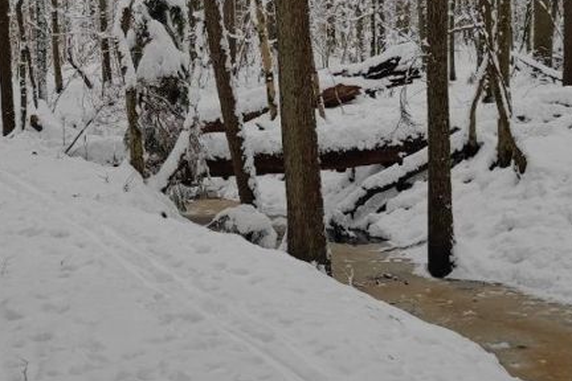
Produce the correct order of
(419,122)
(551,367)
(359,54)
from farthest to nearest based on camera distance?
(359,54) → (419,122) → (551,367)

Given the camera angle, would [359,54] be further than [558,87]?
Yes

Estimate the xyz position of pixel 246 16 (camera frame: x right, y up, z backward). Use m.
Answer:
(-1.17, 5.16, -22.34)

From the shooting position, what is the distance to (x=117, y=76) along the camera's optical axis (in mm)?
26020

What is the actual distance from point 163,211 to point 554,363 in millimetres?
5635

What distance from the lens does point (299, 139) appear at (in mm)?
8453

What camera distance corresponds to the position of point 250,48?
112 ft

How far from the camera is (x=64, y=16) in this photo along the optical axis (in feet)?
106

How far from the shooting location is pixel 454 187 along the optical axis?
12.4 metres

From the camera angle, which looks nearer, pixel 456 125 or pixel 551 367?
pixel 551 367

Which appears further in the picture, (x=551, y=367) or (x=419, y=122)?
(x=419, y=122)

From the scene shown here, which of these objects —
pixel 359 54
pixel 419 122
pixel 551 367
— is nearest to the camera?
pixel 551 367

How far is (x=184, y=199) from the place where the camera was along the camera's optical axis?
13.9 m

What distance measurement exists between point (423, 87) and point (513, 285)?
8671 mm

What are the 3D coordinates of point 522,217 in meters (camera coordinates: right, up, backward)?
(3.22, -0.36, -11.01)

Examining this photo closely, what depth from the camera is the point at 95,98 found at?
2291 centimetres

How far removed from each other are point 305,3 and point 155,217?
10.5 feet

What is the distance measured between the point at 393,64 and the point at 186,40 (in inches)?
263

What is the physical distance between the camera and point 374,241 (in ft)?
40.7

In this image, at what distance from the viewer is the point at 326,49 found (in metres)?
27.6

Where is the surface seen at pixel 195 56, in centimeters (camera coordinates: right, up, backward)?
(-167, 246, -1373)

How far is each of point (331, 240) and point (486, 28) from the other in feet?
13.3

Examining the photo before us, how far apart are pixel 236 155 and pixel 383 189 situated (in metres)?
2.78
